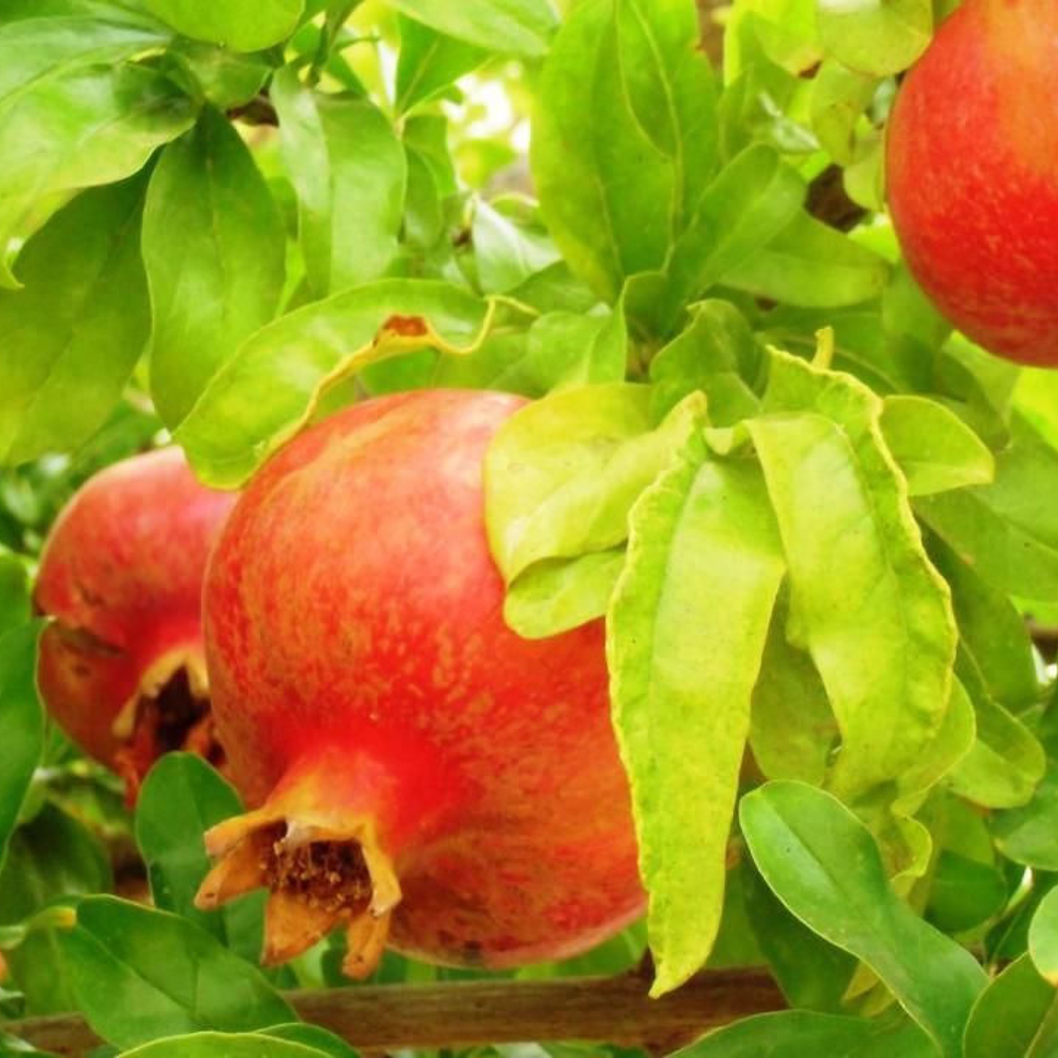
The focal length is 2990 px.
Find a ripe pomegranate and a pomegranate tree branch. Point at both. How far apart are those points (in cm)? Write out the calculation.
Ripe pomegranate: pixel (407, 711), depth ≈ 43.7 cm
Pomegranate tree branch: pixel (497, 1010), depth ≈ 49.9 cm
Difference across the image ≈ 5.4 cm
Depth difference = 49.9 - 43.7 = 6.2 cm
Straight-line distance = √(difference across the image² + depth difference²) = √(5.4² + 6.2²) = 8.2 cm
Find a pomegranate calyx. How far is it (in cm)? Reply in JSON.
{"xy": [307, 875], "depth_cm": 45.6}
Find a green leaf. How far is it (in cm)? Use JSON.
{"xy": [689, 685], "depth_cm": 41.1}
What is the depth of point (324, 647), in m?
0.440
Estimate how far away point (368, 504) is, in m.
0.445
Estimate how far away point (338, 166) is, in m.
0.495
